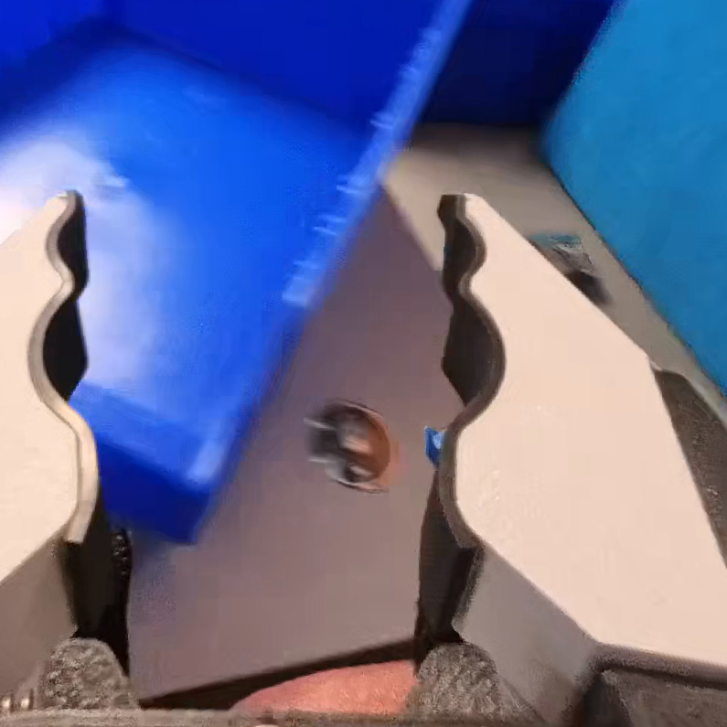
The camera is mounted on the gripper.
- From where the camera sits, does point [182, 366] lie nearer than point [720, 561]?
- No.
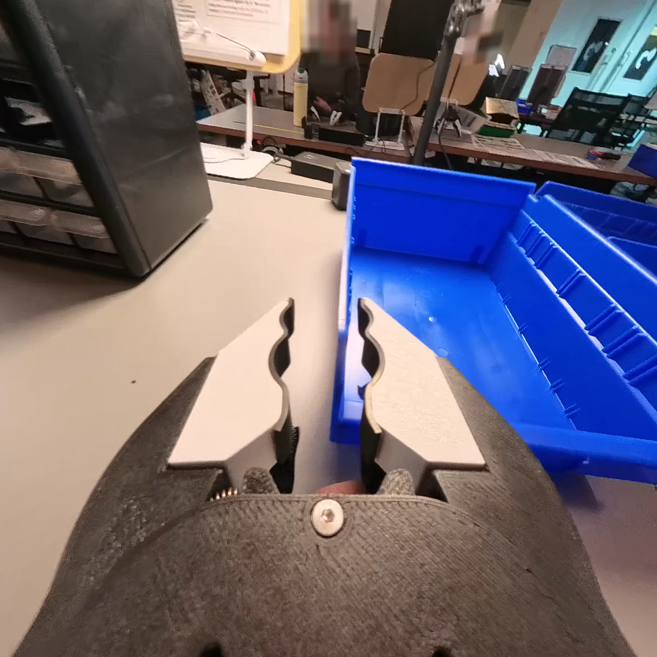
- From where the camera sits, does point [319, 220] lie nearer than point [558, 406]?
- No.
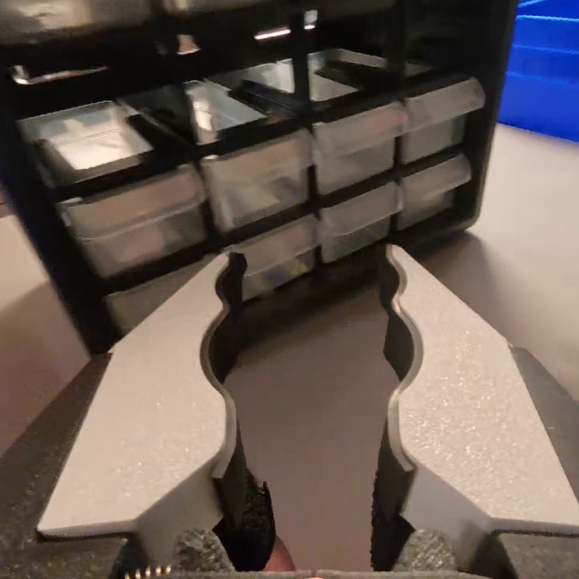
- From where the camera sits, does point [186, 399] lie nearer than point [244, 545]?
- Yes.
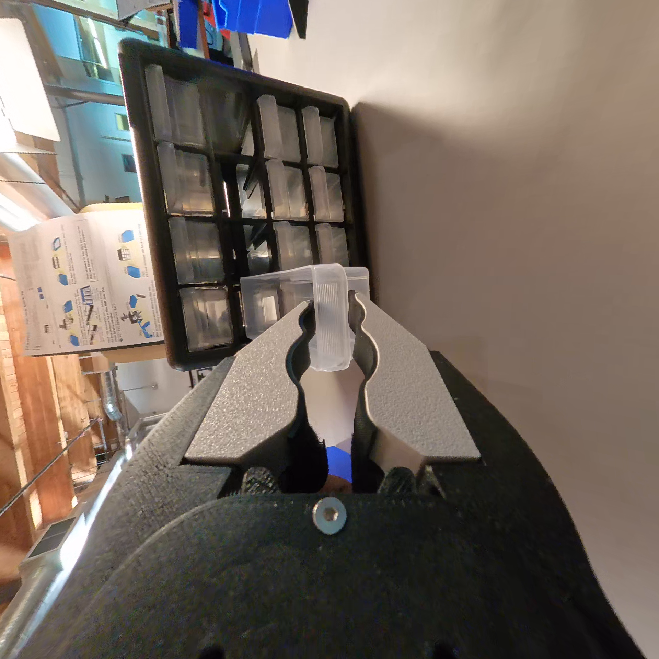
- From where the camera sits, does point [334, 238] lie nearer than the cabinet seen at [149, 221]?
- No.
